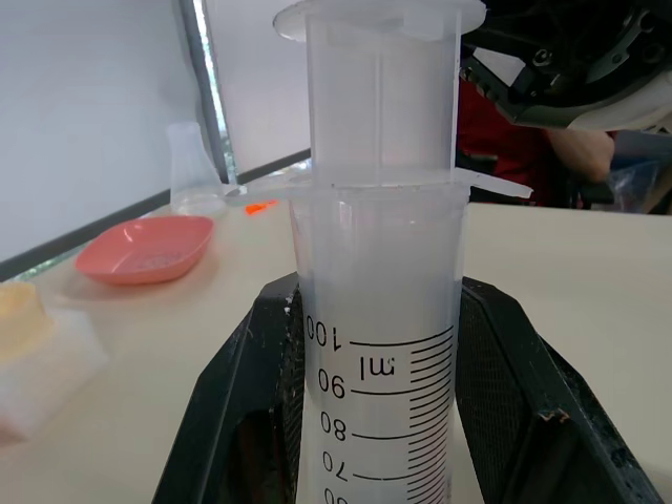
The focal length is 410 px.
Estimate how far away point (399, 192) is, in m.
0.07
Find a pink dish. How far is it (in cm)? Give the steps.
Location: (141, 251)
Edge pixels: (78, 257), (206, 245)
Apparent span = √((206 − 78)² + (257 − 245)²) = 129 px
Physical span ≈ 15.2 cm
Distance from the camera = focal length × physical span ÷ apparent span = 410 × 15.2 ÷ 129 = 48.3 cm
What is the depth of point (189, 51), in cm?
91.6
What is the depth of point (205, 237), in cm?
52.6
